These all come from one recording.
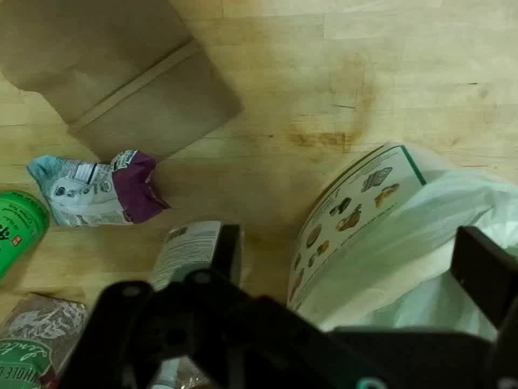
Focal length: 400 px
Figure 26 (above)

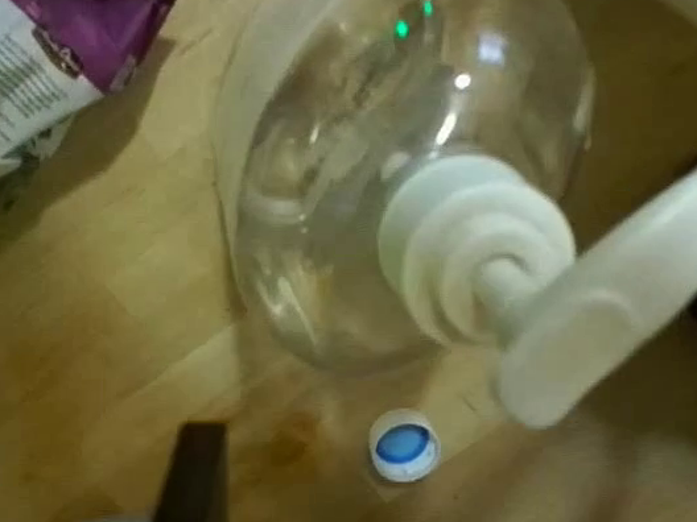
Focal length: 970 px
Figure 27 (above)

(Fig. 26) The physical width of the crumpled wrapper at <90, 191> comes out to 66mm.
